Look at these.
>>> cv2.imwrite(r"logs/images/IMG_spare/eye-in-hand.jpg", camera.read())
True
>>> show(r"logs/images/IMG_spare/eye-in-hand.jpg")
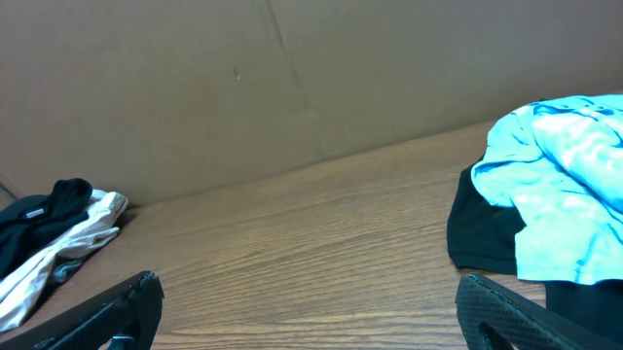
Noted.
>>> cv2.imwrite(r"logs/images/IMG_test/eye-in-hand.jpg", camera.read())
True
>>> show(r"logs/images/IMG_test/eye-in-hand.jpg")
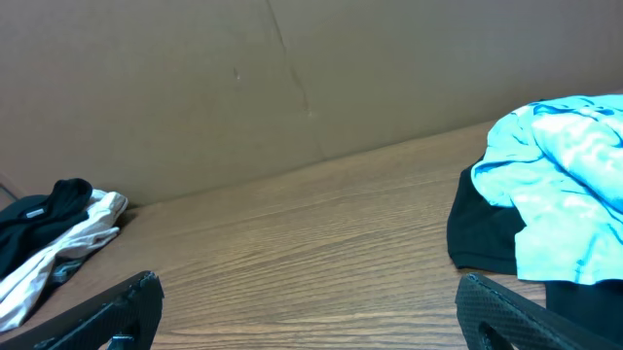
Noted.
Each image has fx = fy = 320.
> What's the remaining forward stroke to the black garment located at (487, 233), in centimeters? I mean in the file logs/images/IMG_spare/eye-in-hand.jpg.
20.3 centimeters.
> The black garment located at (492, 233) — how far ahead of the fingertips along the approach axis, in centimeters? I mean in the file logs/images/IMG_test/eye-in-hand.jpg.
20.1 centimeters.
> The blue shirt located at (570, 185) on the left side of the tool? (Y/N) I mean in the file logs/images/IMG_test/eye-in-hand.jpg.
N.
